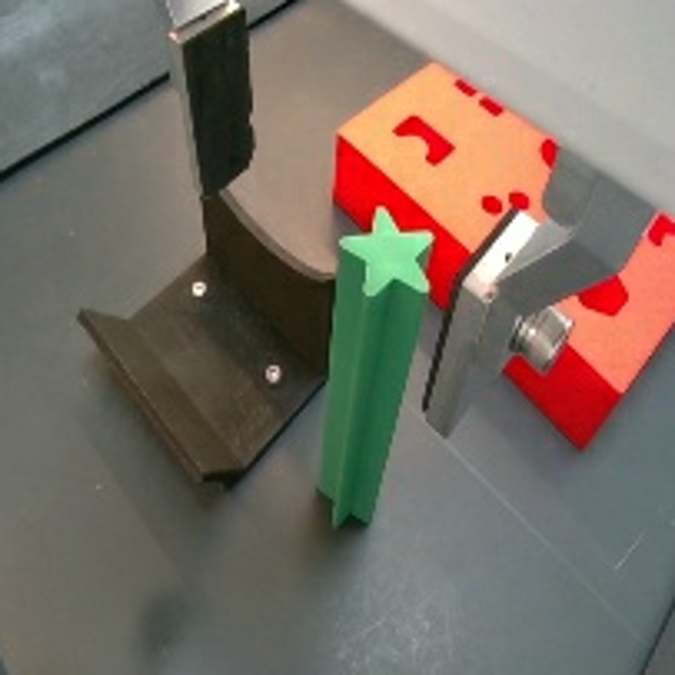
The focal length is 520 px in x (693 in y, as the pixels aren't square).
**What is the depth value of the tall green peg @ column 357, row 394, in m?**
I'd estimate 0.219 m.

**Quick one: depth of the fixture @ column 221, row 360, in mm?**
It's 335 mm away.

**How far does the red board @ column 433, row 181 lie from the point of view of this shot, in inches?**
About 14.4 in from the camera.

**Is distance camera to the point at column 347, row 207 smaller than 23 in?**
yes

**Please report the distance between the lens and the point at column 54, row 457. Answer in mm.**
Depth: 300 mm.

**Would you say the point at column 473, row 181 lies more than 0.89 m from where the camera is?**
no

